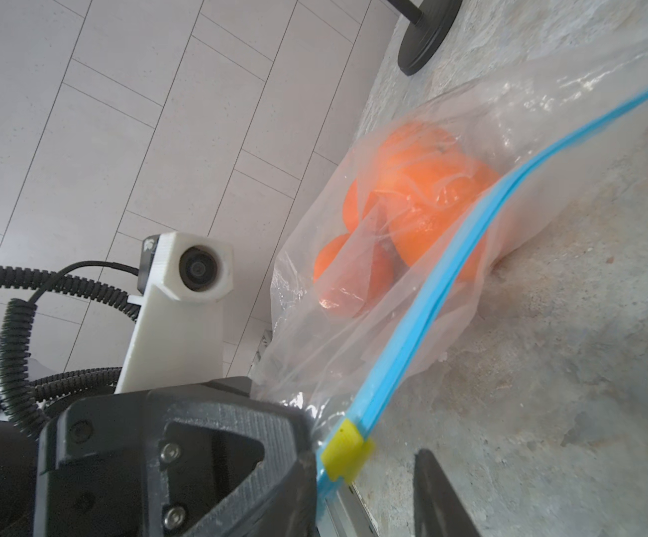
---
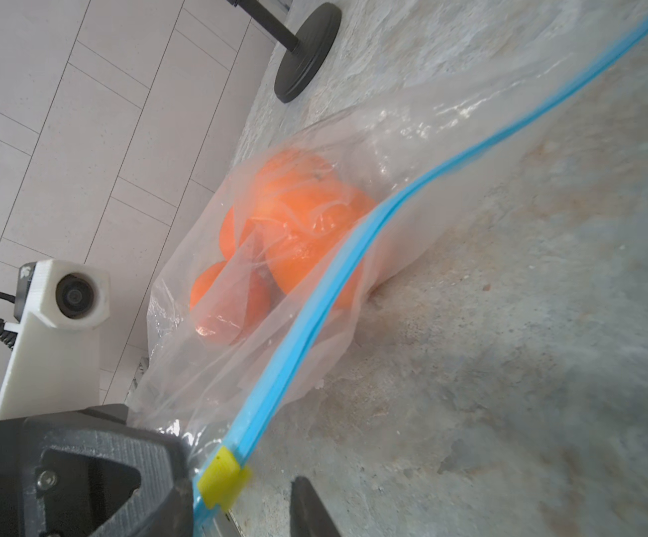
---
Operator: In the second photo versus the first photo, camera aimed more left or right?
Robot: Right
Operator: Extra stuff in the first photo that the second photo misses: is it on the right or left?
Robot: Left
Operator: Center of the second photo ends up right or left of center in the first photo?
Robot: Right
